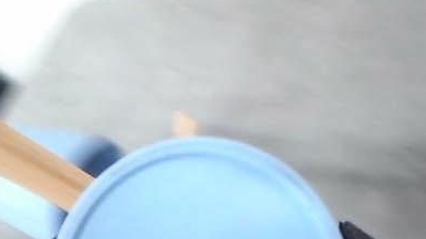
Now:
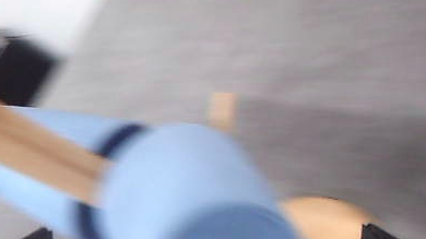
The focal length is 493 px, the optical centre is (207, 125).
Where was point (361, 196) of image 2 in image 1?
hidden
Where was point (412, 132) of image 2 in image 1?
[355, 158]
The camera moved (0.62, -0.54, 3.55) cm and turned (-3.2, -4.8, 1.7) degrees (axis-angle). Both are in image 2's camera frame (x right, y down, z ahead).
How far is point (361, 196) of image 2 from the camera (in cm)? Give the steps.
Same point in image 1: hidden, so can't triangulate
Estimated depth ≈ 41.6 cm
